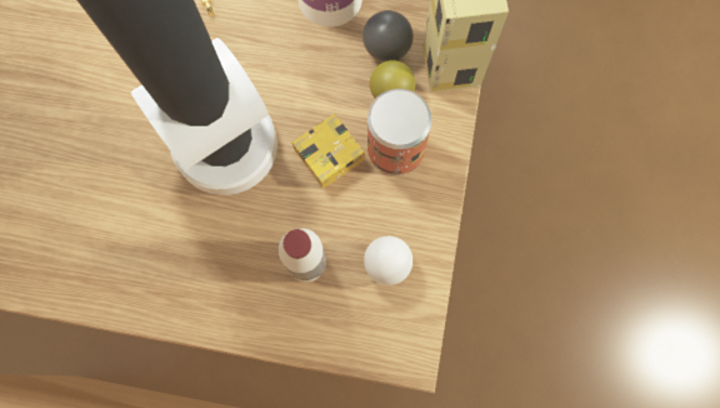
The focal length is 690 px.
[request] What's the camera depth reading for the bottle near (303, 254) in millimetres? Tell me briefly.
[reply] 731 mm or so.
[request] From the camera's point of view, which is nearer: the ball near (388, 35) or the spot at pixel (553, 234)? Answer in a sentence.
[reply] The ball near (388, 35) is closer to the camera.
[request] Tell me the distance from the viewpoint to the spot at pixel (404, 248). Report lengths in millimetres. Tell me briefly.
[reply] 807 mm.
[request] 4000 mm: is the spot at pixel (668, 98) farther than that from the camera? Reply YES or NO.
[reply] NO
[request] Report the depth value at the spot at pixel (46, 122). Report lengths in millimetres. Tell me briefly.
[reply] Estimated at 904 mm.
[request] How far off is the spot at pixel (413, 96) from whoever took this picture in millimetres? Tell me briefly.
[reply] Roughly 789 mm.
